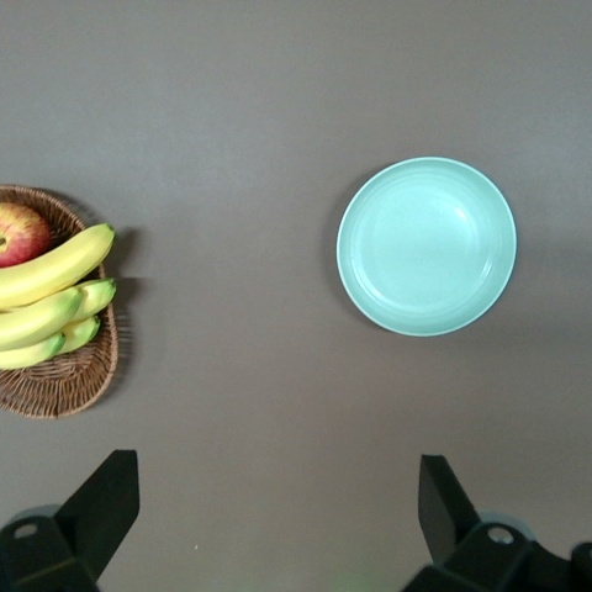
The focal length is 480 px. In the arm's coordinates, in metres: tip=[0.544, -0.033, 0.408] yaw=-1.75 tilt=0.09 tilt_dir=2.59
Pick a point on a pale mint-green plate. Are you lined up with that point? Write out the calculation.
Pale mint-green plate: pixel (427, 247)
Spot straight below the gripper: (312, 294)
Error right in the image ≈ 0.133 m
Error up in the image ≈ 0.053 m
Image right, in the arm's axes = (cos(yaw), sin(yaw)) = (cos(-1.75), sin(-1.75)) = (-0.178, -0.984)
Image up, in the arm's axes = (-sin(yaw), cos(yaw)) = (0.984, -0.178)
Move = error right × image right + error up × image up = 0.133 × (-0.178, -0.984) + 0.053 × (0.984, -0.178) = (0.028, -0.140) m
Goal = tip + move = (0.544, -0.033) + (0.028, -0.140) = (0.572, -0.173) m
Length of the move = √(0.028² + (-0.140)²) = 0.143 m
Lined up (within 0.02 m)? 0.143 ≥ 0.02, so no
